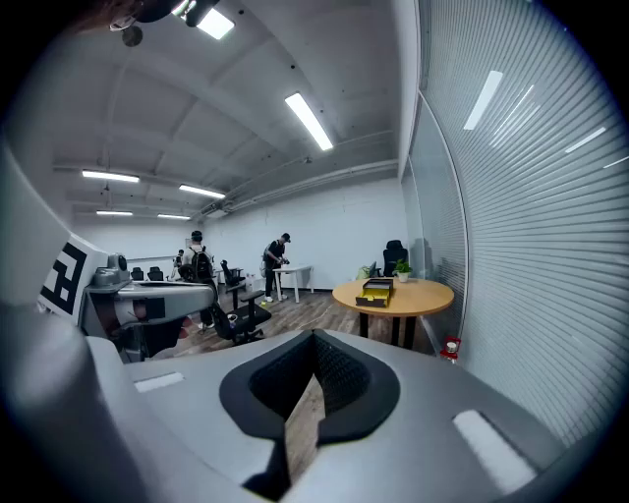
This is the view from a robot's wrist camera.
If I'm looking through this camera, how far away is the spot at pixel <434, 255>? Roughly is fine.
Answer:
135 cm.
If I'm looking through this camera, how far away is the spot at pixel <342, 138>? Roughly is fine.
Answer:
283 cm.
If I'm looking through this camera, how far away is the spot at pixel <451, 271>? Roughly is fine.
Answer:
96 cm.
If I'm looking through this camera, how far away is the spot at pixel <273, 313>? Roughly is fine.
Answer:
260 cm.
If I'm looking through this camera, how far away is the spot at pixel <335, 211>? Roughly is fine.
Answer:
356 cm.
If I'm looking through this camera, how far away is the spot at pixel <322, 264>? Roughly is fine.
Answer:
379 cm.
